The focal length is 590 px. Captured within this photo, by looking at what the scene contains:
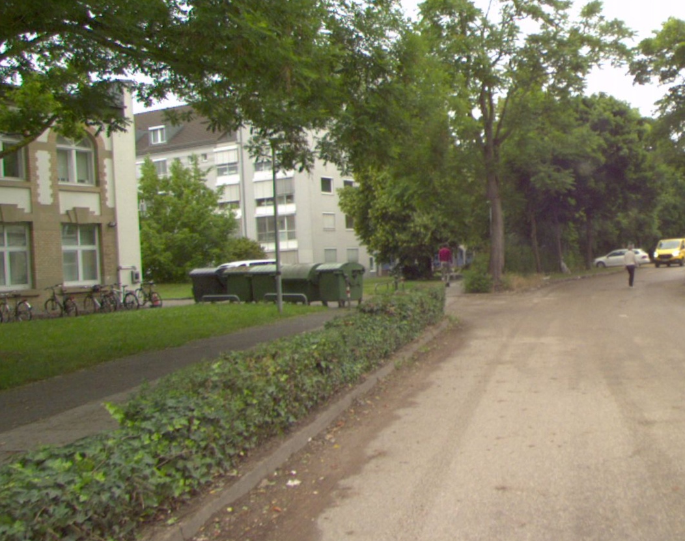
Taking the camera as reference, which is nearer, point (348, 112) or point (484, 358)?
point (348, 112)

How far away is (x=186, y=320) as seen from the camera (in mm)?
17331

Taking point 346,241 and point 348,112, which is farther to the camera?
point 346,241

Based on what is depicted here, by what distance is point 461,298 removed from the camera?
21.6 m

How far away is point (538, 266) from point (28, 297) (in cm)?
2029

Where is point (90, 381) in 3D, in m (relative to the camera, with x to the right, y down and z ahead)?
(-3.10, 1.48, 9.61)

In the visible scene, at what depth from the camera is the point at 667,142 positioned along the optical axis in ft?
65.1

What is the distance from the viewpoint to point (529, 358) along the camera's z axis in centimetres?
907

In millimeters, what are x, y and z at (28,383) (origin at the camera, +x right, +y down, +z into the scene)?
(-3765, 1456, 9578)

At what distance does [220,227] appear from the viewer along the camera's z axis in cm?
4304

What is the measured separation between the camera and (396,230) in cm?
3746

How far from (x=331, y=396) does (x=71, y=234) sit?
2191 cm

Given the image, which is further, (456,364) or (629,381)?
(456,364)

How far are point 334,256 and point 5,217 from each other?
1267 inches

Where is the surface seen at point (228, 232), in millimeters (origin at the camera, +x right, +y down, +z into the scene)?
(-6537, -2502, 43184)

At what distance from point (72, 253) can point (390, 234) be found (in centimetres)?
1660

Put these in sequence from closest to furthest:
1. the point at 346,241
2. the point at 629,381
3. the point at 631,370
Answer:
1. the point at 629,381
2. the point at 631,370
3. the point at 346,241

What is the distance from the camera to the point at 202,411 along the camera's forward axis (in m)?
4.79

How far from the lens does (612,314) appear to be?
14056 mm

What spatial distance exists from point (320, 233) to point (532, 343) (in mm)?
43201

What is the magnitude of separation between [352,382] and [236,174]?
52.6 m

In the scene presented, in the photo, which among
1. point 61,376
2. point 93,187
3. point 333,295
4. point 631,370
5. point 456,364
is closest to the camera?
point 631,370

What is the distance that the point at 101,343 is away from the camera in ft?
45.8
